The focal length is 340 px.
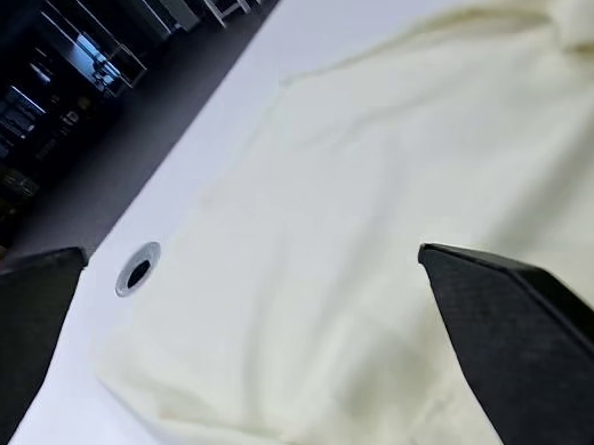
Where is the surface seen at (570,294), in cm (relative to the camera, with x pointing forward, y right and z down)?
(6.0, 4.6, 1.2)

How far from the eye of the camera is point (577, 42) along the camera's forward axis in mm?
199

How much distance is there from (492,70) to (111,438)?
0.35 metres

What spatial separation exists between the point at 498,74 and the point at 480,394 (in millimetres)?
213

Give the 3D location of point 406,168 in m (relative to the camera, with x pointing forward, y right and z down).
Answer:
(0.224, 0.068, -0.034)

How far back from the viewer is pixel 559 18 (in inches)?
8.63

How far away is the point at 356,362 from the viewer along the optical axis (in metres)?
0.15

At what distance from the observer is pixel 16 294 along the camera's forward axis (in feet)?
0.21

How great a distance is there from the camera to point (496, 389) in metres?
0.07

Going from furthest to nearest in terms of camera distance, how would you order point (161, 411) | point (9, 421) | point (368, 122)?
point (368, 122)
point (161, 411)
point (9, 421)

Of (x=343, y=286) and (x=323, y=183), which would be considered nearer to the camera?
(x=343, y=286)

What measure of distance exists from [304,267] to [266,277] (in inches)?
1.25

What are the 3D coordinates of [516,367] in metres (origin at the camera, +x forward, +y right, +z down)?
(0.063, 0.039, 0.026)

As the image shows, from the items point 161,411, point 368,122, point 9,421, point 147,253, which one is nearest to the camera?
point 9,421

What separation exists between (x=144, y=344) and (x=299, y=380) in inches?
6.77

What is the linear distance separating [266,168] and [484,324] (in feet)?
0.98

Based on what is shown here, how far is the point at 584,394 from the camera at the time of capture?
0.05 meters

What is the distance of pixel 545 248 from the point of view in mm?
143

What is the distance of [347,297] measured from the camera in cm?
18.5

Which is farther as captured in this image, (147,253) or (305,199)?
(147,253)

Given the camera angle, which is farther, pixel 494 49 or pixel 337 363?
pixel 494 49

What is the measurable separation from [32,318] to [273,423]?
4.98 inches

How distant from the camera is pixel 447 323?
0.283 feet
